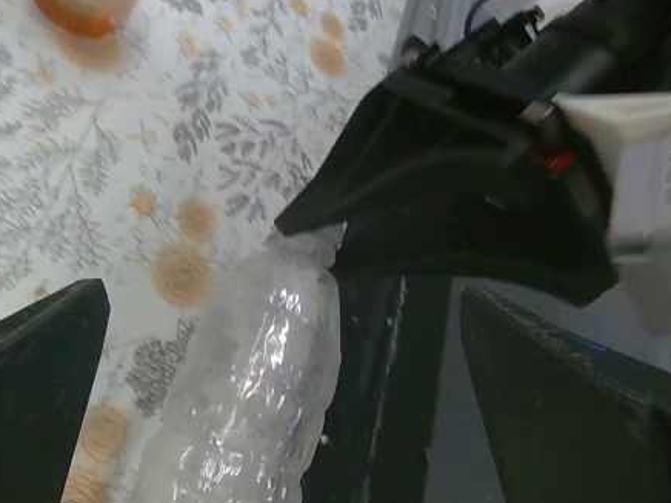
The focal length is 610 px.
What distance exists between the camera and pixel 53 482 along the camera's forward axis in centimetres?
11.6

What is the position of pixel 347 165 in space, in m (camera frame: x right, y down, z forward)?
(0.005, -0.037, 0.258)

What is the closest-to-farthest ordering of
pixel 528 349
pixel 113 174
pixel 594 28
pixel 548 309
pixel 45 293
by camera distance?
pixel 528 349 < pixel 594 28 < pixel 45 293 < pixel 113 174 < pixel 548 309

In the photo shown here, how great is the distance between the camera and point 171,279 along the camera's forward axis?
37.9 cm

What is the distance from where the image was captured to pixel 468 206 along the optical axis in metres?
0.26

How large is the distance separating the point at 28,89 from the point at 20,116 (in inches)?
0.77

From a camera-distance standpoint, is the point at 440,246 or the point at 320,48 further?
the point at 320,48

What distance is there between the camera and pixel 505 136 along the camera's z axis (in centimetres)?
19.3

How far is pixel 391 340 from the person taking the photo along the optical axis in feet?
1.59

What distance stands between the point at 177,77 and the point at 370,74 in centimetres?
20.8

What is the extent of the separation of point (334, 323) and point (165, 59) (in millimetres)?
268

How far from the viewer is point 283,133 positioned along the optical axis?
0.48 metres

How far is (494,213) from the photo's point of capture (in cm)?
24.8

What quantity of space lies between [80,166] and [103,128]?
0.03 meters

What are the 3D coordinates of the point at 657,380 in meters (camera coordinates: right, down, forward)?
(0.046, 0.018, 0.091)

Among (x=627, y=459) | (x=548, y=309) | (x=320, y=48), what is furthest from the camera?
(x=548, y=309)

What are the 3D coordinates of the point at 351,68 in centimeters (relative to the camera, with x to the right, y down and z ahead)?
(1.5, -17.0, 55.5)

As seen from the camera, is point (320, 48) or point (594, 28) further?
point (320, 48)

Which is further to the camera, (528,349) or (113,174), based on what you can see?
(113,174)

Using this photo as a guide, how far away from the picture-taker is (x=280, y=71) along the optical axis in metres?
0.49

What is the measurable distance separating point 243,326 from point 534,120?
5.16 inches

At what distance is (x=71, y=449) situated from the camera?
0.417 feet

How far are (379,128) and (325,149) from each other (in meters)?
0.26
